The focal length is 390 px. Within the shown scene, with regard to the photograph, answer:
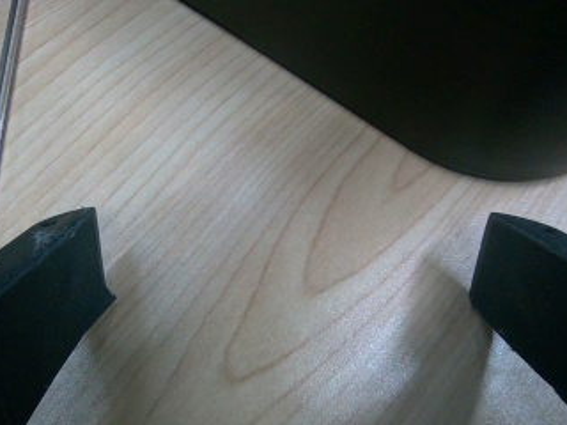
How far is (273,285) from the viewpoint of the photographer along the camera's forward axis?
9.6 centimetres

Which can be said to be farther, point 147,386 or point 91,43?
point 91,43

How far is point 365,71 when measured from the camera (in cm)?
10.4

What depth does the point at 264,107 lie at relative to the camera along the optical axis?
120mm

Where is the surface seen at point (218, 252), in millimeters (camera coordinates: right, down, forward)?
(-17, 10, 99)

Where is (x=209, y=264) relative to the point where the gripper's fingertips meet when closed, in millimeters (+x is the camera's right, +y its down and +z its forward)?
(-19, 6, -17)

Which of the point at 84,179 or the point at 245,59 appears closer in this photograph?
the point at 84,179

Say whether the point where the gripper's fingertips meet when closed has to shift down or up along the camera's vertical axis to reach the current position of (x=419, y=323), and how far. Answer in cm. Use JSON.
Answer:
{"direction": "down", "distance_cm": 1.9}

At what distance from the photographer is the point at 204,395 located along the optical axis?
8.5cm

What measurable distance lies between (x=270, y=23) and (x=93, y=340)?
0.330ft

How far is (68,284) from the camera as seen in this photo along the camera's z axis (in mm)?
69

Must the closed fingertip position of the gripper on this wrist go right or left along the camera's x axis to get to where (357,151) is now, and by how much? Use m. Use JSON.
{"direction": "right", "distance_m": 0.021}

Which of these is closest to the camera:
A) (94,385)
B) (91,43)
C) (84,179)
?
(94,385)

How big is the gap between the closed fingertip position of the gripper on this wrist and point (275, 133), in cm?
3.1

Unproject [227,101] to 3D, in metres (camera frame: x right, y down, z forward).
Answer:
(-0.018, -0.035, 0.120)

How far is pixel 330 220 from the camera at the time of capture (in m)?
0.105

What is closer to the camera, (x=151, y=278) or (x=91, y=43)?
(x=151, y=278)

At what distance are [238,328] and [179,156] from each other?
52 millimetres

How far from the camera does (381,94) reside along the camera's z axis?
106 millimetres

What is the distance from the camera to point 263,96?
0.122 m

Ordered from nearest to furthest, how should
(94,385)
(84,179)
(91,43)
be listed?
(94,385) < (84,179) < (91,43)

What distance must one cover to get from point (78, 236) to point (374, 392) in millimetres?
72

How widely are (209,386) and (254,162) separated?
6.0 centimetres

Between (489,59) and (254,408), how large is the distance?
3.48 inches

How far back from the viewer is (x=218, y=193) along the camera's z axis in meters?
0.106

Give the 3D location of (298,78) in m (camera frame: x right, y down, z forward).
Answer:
(0.005, -0.043, 0.126)

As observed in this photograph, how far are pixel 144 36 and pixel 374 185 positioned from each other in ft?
0.306
